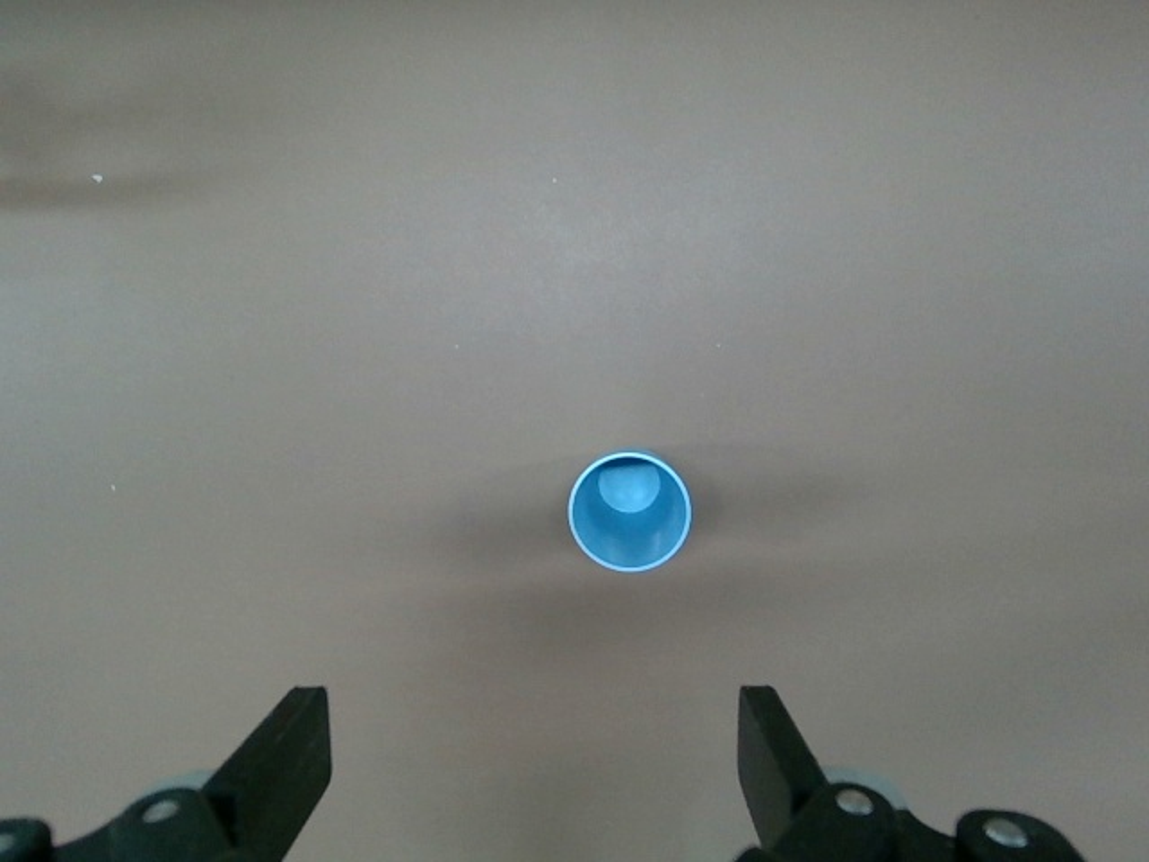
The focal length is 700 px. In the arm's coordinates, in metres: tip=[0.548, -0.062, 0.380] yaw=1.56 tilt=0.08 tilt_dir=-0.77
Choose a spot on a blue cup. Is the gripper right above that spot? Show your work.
Blue cup: at (629, 510)
Spot straight below the gripper: (590, 466)
Error right in the picture ~ 0.026 m
Error up in the picture ~ -0.052 m
Picture right, in the arm's axes = (cos(yaw), sin(yaw)) = (cos(1.56), sin(1.56)) = (0.011, 1.000)
Picture up, in the arm's axes = (-sin(yaw), cos(yaw)) = (-1.000, 0.011)
Move = error right * picture right + error up * picture up = 0.026 * (0.011, 1.000) + (-0.052) * (-1.000, 0.011) = (0.052, 0.025) m
Goal = tip + move = (0.548, -0.062) + (0.052, 0.025) = (0.600, -0.037) m
Distance to move = sqrt(0.052**2 + 0.025**2) = 0.058 m
Lined up (within 0.02 m)? 0.058 >= 0.02, so no
